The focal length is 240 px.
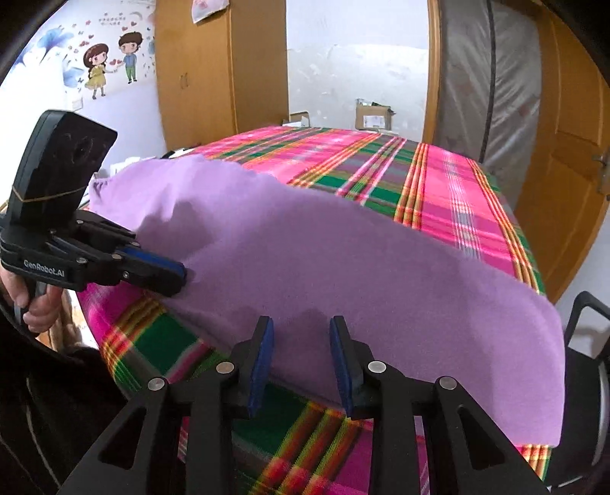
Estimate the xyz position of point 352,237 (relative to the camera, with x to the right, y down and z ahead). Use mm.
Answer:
(38, -19, 179)

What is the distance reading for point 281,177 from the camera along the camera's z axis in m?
0.319

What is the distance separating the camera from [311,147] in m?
0.458

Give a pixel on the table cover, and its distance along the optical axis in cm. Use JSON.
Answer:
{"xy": [439, 183], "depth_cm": 31.4}

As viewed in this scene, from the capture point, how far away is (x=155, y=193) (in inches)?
10.86

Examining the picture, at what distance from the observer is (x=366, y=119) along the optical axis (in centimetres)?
115.7

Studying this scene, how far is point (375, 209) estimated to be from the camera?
0.242 metres

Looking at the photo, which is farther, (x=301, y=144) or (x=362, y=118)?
(x=362, y=118)

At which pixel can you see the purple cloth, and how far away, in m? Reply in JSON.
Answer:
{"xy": [343, 267], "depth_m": 0.160}

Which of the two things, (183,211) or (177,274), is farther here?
(183,211)

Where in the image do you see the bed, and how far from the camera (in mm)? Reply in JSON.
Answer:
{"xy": [343, 160], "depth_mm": 379}

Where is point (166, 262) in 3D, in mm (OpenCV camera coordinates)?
(-95, 0, 143)

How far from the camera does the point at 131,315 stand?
0.443 ft

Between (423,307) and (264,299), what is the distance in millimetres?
102

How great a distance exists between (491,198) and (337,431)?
40.1 centimetres

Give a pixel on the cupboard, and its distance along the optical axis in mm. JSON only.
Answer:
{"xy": [214, 69], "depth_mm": 907}

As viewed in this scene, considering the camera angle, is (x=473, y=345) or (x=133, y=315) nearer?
(x=473, y=345)

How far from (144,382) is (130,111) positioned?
6.227ft

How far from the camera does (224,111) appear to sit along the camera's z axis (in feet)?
3.525

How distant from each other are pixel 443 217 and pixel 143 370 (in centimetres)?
30.9

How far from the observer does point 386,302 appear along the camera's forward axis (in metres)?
0.139
